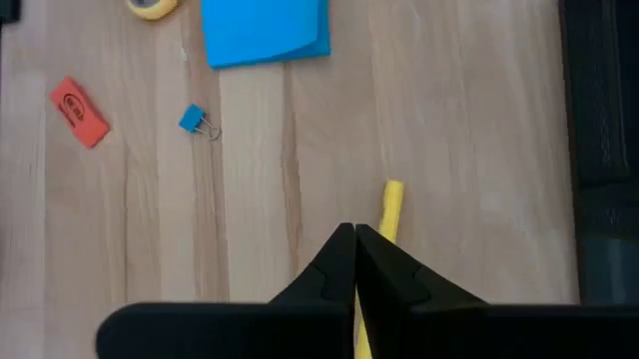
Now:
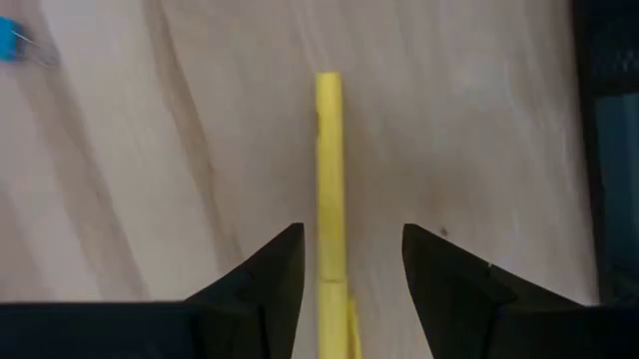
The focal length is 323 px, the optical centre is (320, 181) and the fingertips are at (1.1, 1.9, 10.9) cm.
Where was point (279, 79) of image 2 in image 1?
[361, 181]
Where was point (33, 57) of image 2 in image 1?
[206, 132]
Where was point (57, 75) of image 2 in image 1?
[216, 145]
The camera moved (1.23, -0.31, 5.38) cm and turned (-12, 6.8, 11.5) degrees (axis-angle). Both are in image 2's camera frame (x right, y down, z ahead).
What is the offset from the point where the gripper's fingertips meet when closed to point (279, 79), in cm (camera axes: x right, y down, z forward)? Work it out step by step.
Same point in image 1: (361, 181)
Lens distortion: small
Corrected for the turn = (361, 181) rotated by (12, -6.8, -11.5) degrees = (315, 108)
Shift in x = 315 − 279 = 36 px
Pixels from centre = 315 − 320 = -5 px
Depth = (focal length × move right − pixels from centre × move ahead) / shift = (323 × 1.23 − (-5) × 5.38) / 36 = (397.29 − (-26.9)) / 36 = 424.19 / 36 = 11.8 cm
Right of the camera = (x − centre x) × depth / focal length = (279 − 320) × 11.8 / 323 = -1.5 cm
Down from the camera = (y − centre y) × depth / focal length = (79 − 181) × 11.8 / 323 = -3.7 cm
From the fingertips = (right, down, depth) − fingertips = (-1.5, -3.7, 11.8) − (1.1, 1.9, 10.9) = (-2.6, -5.6, 0.9) cm
Between the fingers? no
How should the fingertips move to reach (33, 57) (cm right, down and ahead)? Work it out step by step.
Same point in image 1: (206, 132)
Lens distortion: small
Corrected for the turn = (206, 132) rotated by (12, -6.8, -11.5) degrees = (138, 86)
Shift in x = 138 − 33 = 105 px
Pixels from centre = 138 − 320 = -182 px
Depth = (focal length × move right − pixels from centre × move ahead) / shift = (323 × 1.23 − (-182) × 5.38) / 105 = (397.29 − (-979.16)) / 105 = 1376.45 / 105 = 13.1 cm
Right of the camera ≈ -11.8 cm
Down from the camera ≈ -5.1 cm
From the fingertips = (right, down, depth) − fingertips = (-11.8, -5.1, 13.1) − (1.1, 1.9, 10.9) = (-12.9, -7.0, 2.2) cm
Between the fingers? no
